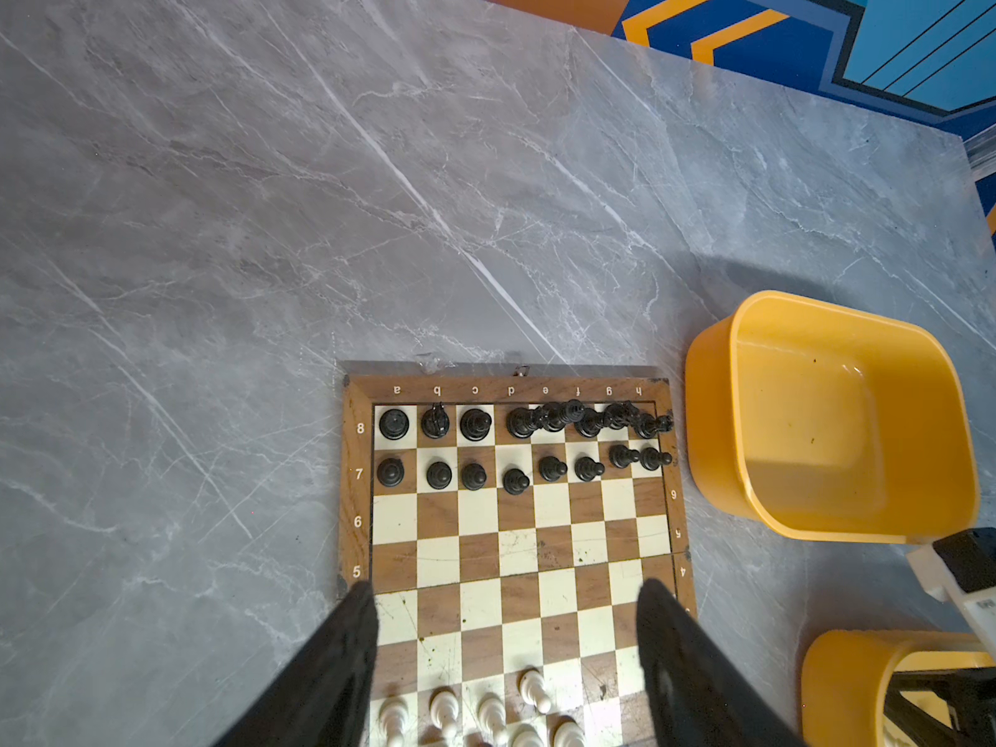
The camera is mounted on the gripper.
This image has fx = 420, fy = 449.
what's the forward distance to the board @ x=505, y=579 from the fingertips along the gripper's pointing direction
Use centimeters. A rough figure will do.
12 cm
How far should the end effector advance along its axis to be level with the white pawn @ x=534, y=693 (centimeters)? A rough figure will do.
8 cm
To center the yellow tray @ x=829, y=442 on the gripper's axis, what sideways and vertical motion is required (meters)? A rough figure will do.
right 0.30 m / down 0.14 m
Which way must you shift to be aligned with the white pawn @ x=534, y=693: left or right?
right
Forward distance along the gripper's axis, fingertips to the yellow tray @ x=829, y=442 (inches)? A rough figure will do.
10 in
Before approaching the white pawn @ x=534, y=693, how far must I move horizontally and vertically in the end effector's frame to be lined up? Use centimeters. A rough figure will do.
right 2 cm / down 18 cm
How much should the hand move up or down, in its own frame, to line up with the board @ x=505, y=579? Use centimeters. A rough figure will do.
down 14 cm
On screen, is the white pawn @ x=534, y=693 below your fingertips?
yes
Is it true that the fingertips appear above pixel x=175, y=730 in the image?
yes
